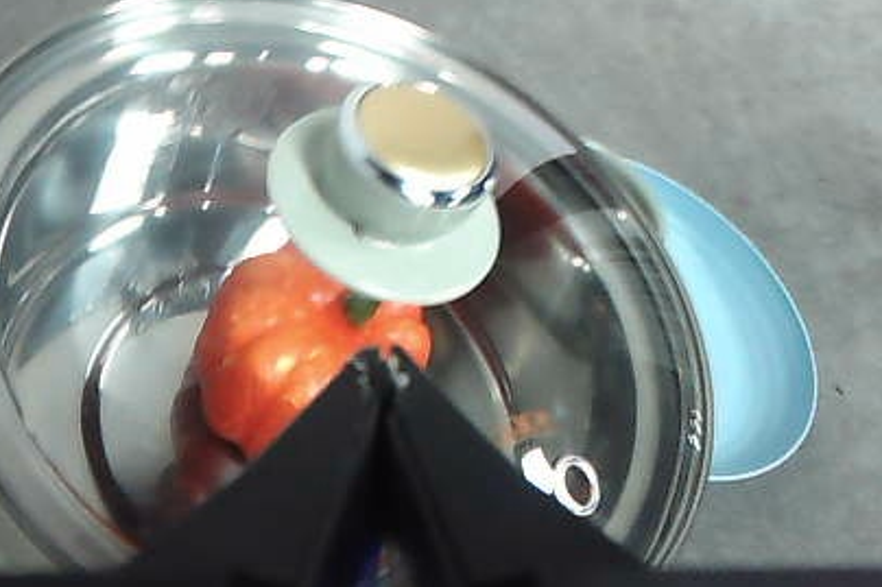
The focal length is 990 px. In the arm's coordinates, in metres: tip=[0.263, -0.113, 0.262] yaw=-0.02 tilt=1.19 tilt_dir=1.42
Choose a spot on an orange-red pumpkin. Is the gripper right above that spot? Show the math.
Orange-red pumpkin: at (289, 343)
Going straight down, the gripper lands: below the image
Error right in the image: about 0.019 m
Error up in the image: about 0.114 m
Image right, in the arm's axes = (cos(yaw), sin(yaw)) = (cos(-0.02), sin(-0.02)) = (1.000, -0.020)
Image up, in the arm's axes = (-sin(yaw), cos(yaw)) = (0.020, 1.000)
Move = error right * image right + error up * image up = 0.019 * (1.000, -0.020) + 0.114 * (0.020, 1.000) = (0.021, 0.114) m
New position = tip + move = (0.263, -0.113) + (0.021, 0.114) = (0.284, 0.001) m
Length of the move = sqrt(0.021^2 + 0.114^2) = 0.116 m
Lined up (within 0.02 m)? 0.116 >= 0.02, so no
